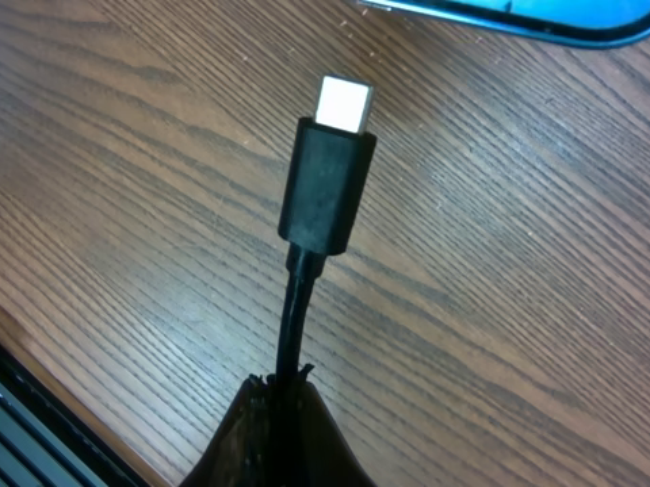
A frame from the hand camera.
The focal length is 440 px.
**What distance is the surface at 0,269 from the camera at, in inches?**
about 10.1 inches

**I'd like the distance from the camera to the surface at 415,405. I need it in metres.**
about 0.229 metres

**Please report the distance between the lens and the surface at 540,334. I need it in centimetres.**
about 21.5 centimetres

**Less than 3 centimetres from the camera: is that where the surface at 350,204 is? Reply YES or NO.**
NO

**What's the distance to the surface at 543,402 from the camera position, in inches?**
about 8.6 inches

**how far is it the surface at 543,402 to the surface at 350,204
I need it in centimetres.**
about 19.2 centimetres

